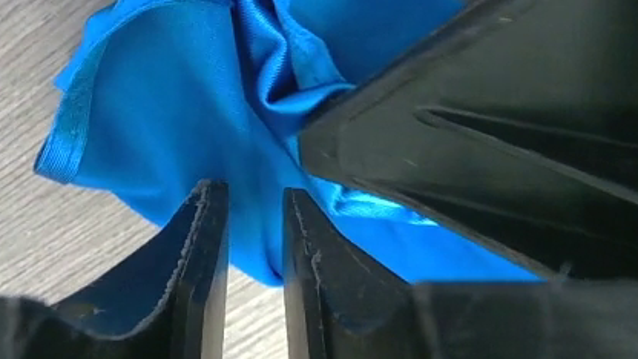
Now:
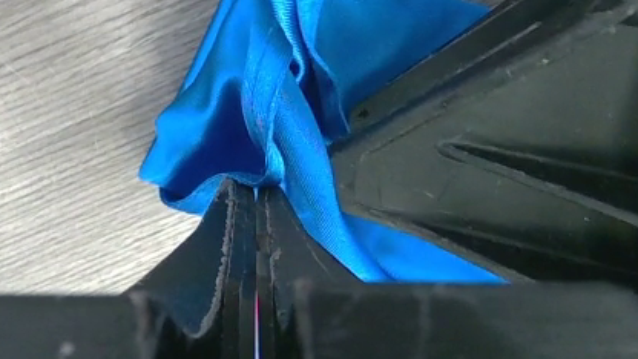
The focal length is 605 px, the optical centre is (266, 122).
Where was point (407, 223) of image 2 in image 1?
moved
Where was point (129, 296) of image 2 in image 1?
on the gripper
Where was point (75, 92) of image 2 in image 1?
out of view
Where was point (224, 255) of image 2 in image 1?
on the gripper
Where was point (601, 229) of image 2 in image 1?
moved
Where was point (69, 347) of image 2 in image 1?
on the gripper
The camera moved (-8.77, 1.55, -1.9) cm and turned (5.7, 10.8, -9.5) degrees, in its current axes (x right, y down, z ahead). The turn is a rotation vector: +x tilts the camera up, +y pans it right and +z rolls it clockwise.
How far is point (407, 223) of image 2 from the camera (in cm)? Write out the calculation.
Match in image 1: it moved, so can't triangulate
Estimated depth: about 14.2 cm
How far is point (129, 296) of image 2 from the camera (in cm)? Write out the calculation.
Match in image 1: it moves with the camera, so can't triangulate
Estimated depth: about 3.4 cm
